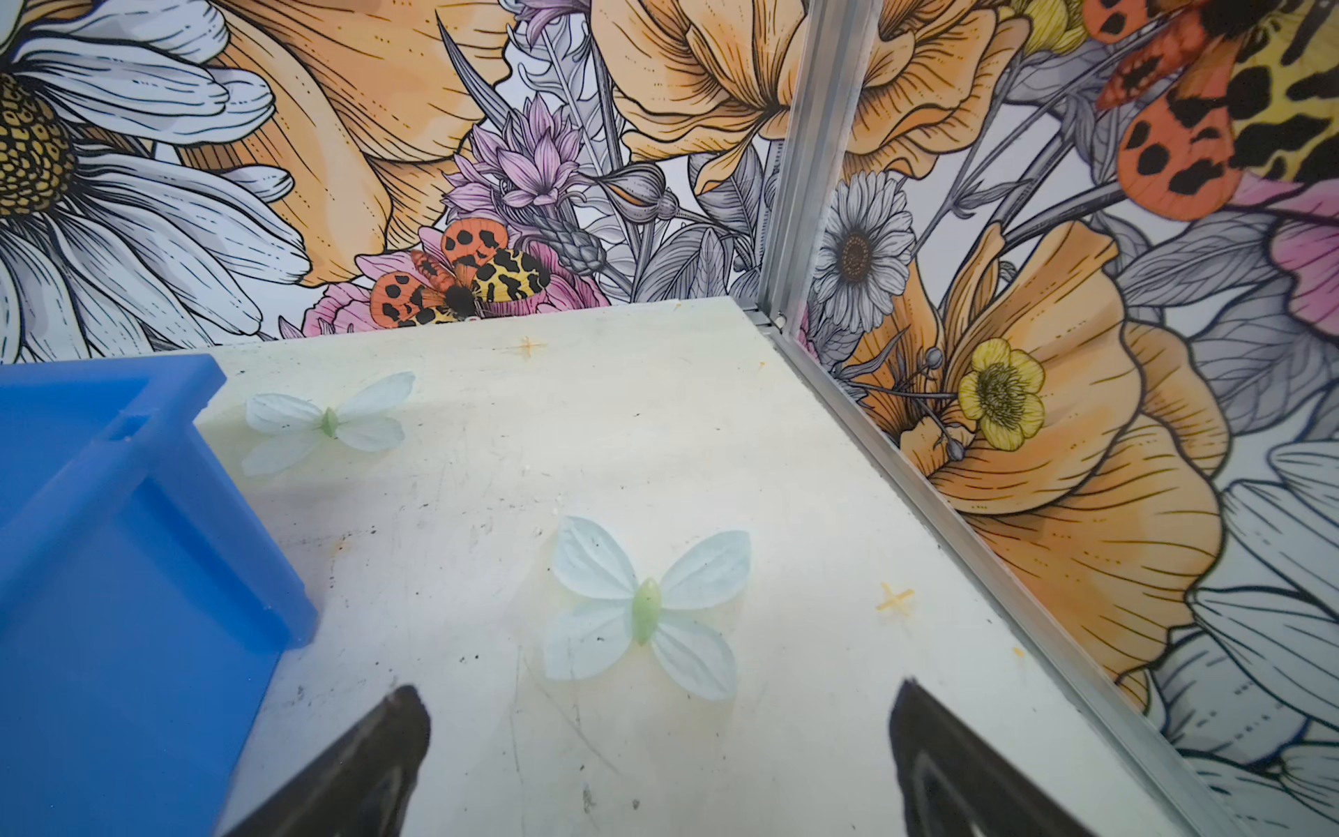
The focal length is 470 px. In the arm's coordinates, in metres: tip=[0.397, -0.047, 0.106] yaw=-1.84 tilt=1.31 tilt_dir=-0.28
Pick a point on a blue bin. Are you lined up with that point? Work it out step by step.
Blue bin: pixel (155, 608)
Where the gripper would land if it went straight down: (643, 831)
Error right in the image ≈ -0.146 m
Error up in the image ≈ 0.037 m
Image right, in the arm's axes = (cos(yaw), sin(yaw)) = (cos(-1.84), sin(-1.84)) = (-0.266, -0.964)
Image up, in the arm's axes = (-sin(yaw), cos(yaw)) = (0.964, -0.266)
Move = error right · image right + error up · image up = -0.146 · (-0.266, -0.964) + 0.037 · (0.964, -0.266) = (0.075, 0.131) m
Target = tip + move = (0.397, -0.047) + (0.075, 0.131) = (0.472, 0.084) m
Distance to move = √(0.075² + 0.131²) = 0.151 m
Lined up (within 0.02 m)? 0.151 ≥ 0.02, so no
